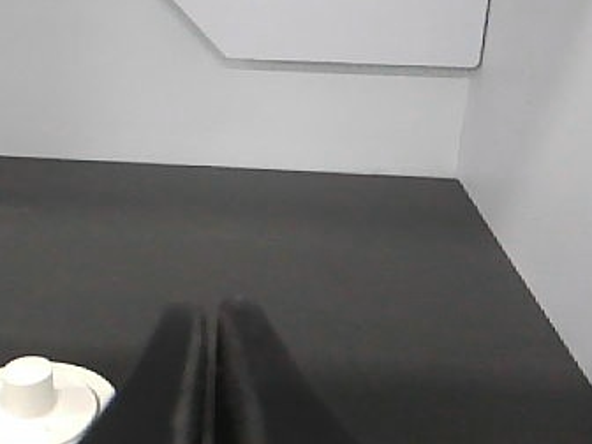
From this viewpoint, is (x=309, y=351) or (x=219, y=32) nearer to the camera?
(x=309, y=351)

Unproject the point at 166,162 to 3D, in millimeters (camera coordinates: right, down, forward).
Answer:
(-140, -64, 943)

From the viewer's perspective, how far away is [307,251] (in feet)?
2.500

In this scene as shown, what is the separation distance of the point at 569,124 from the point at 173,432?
0.620m

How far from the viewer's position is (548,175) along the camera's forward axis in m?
0.702

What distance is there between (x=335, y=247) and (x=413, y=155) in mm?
220

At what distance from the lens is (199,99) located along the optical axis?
0.915 meters

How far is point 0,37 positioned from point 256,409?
0.871 metres

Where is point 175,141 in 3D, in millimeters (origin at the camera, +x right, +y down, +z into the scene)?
(-129, -86, 935)

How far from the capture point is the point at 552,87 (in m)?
0.704

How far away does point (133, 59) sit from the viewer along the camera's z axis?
0.894 meters

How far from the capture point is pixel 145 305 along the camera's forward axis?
0.652 m

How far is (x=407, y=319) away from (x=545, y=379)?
0.344 ft

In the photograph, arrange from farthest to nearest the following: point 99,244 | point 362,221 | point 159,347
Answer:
1. point 362,221
2. point 99,244
3. point 159,347

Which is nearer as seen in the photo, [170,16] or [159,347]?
[159,347]

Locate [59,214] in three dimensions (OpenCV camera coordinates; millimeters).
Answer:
(-218, -7, 798)

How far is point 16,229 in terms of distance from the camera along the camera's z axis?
0.760 meters

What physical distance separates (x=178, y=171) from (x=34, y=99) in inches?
6.90

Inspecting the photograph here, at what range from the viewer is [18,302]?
2.106 ft

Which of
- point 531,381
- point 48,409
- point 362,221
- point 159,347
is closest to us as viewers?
point 159,347

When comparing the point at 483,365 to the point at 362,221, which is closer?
the point at 483,365

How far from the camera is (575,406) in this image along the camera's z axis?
1.897ft

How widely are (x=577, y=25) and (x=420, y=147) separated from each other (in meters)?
0.300
